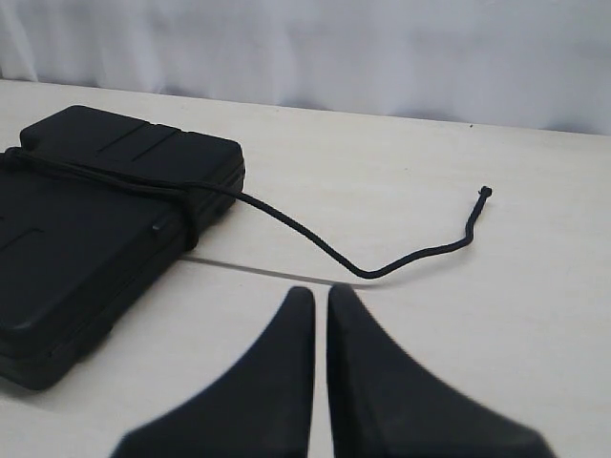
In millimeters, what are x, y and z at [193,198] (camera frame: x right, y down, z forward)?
(-94, -10, 397)

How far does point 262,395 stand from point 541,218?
0.51 m

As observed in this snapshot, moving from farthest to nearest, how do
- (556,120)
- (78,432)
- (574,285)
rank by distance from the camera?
1. (556,120)
2. (574,285)
3. (78,432)

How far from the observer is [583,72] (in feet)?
2.14

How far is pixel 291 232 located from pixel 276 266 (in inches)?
2.09

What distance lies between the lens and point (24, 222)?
350 mm

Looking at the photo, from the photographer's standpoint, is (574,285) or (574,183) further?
(574,183)

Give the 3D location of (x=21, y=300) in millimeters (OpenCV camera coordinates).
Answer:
(-172, 55, 289)

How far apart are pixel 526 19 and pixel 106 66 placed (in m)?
0.62

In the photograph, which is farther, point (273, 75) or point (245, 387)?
point (273, 75)

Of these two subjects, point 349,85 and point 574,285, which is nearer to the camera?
point 574,285

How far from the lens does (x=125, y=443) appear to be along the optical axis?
5.4 cm

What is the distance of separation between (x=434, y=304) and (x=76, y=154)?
34.3cm

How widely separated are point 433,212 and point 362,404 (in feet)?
1.51

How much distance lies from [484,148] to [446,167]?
9.3cm

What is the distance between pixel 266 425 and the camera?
0.06m

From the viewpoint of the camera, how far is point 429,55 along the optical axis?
26.69 inches

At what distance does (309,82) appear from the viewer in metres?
0.73

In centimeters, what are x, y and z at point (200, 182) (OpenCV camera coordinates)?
(-8.7, -2.4, 39.5)

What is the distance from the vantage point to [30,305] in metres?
0.29

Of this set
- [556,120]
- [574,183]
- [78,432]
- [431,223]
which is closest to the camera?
[78,432]

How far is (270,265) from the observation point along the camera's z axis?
419 millimetres

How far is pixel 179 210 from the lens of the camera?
385mm
